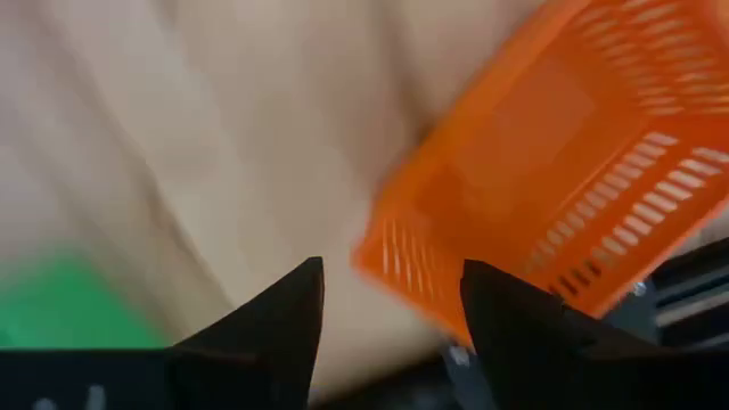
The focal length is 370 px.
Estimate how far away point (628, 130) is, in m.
0.18
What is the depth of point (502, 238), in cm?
20.0
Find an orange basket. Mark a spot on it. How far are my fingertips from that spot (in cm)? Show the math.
Where the fingertips would meet: pixel (397, 270), depth ≈ 10.9 cm
Orange basket: pixel (563, 178), depth ≈ 19.0 cm
Forward = object depth - fingertip depth = 19.0 - 10.9 = 8.1 cm
Right of the fingertips ≈ 9.3 cm
Down from the fingertips ≈ -3.4 cm
Total distance = √(forward² + right² + down²) = √(8.1² + 9.3² + (-3.4)²) = 12.8 cm
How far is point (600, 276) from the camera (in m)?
0.16
